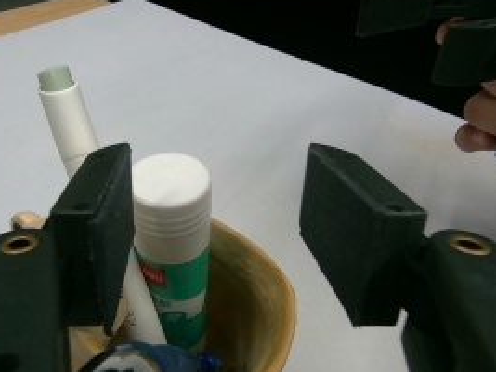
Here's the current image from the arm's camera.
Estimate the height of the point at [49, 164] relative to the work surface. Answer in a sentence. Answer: The point at [49, 164] is 0.0 inches above the work surface.
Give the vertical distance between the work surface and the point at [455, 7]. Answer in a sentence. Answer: Measured up from the work surface, the point at [455, 7] is at 5.1 inches.
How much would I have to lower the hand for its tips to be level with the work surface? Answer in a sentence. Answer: The fingertips are 4.3 inches off the work surface.
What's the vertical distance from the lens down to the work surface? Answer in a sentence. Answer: The camera is 7.2 inches above the work surface.
